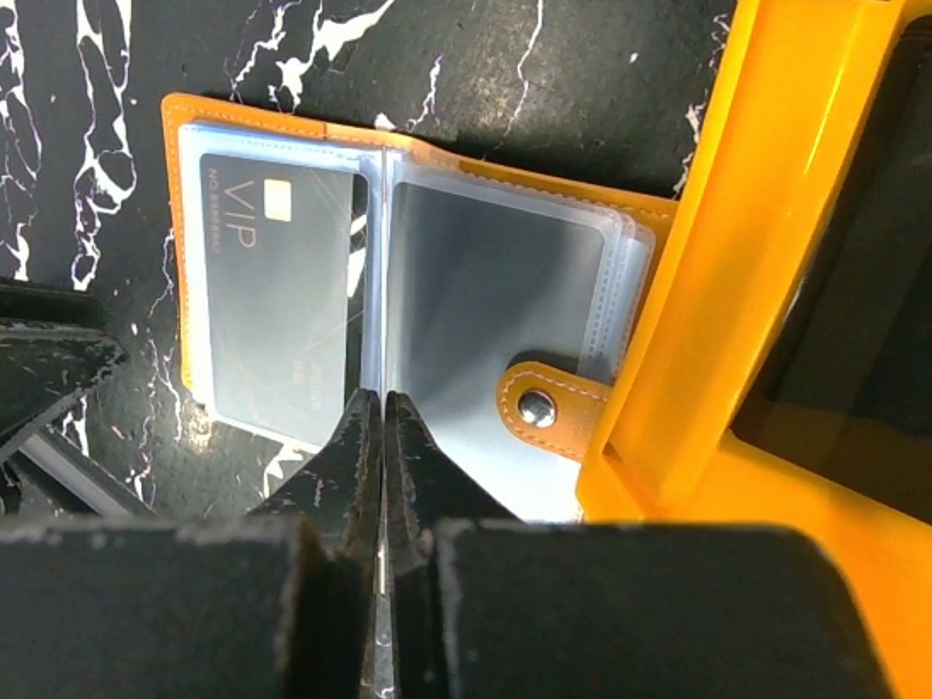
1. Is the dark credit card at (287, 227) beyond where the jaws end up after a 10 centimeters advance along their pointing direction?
no
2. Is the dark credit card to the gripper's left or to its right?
left
